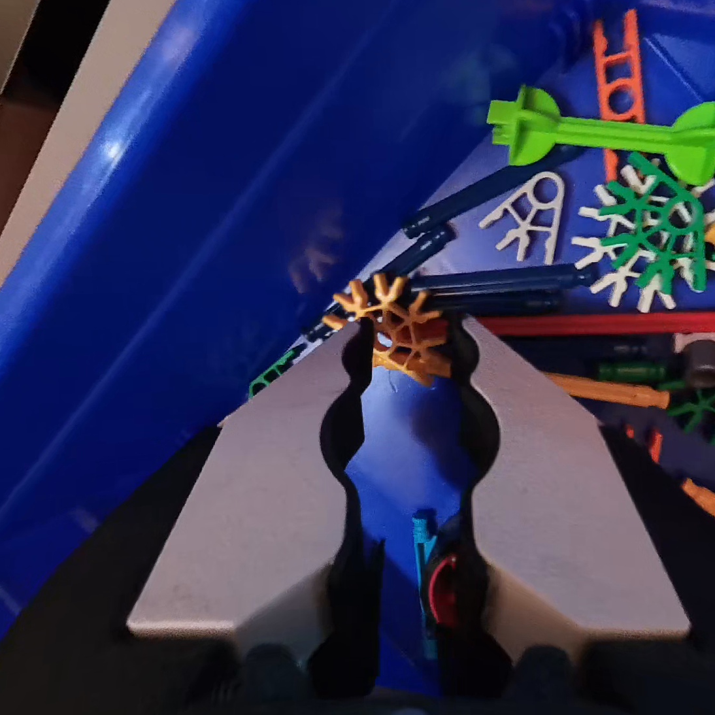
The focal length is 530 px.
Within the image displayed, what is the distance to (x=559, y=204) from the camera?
0.439ft

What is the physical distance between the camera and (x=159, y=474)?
87 millimetres

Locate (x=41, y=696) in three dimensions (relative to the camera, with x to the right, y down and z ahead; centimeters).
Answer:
(-3.3, 3.7, 5.9)

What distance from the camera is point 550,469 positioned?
0.266 feet

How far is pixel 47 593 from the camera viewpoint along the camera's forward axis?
7.0 centimetres

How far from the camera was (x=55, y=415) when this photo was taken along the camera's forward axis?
0.107 m

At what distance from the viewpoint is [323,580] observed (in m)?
0.068

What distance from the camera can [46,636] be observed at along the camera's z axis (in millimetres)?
65

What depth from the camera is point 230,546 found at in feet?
0.242

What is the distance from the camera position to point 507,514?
74 millimetres
